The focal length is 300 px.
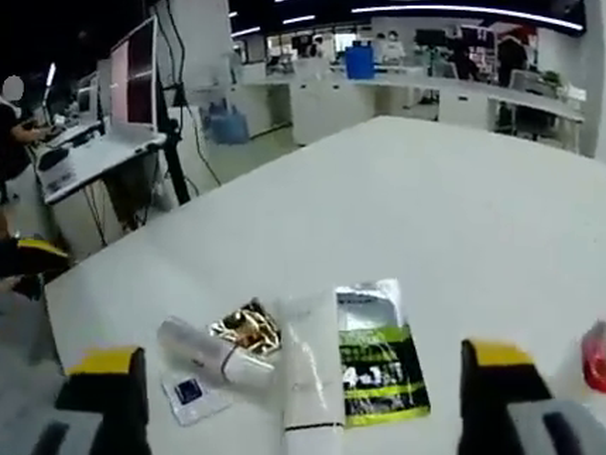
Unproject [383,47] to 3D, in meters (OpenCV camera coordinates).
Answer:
(1.387, -3.069, 4.263)

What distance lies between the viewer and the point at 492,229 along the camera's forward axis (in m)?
0.377

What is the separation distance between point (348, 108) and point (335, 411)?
269.0cm

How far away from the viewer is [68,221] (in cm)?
143.2

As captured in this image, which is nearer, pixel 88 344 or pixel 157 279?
pixel 88 344

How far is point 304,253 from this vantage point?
15.11 inches

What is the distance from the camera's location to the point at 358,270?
0.343 m

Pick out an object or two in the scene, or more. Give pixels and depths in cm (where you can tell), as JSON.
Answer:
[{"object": "tube", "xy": [308, 385], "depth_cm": 19.6}, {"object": "seated person", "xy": [9, 119]}, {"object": "stand", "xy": [173, 147]}]

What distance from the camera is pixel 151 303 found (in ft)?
1.053

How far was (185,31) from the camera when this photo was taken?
3455mm

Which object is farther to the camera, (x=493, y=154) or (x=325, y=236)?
(x=493, y=154)

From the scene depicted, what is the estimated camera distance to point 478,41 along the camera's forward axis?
3302 millimetres

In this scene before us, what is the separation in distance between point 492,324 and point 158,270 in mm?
414

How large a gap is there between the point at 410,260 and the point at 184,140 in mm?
1975

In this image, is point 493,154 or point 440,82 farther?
point 440,82

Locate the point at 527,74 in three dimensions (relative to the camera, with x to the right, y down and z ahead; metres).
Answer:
(2.610, -1.739, 2.340)

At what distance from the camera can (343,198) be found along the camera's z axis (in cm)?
50.4

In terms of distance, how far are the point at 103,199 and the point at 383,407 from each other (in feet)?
6.220
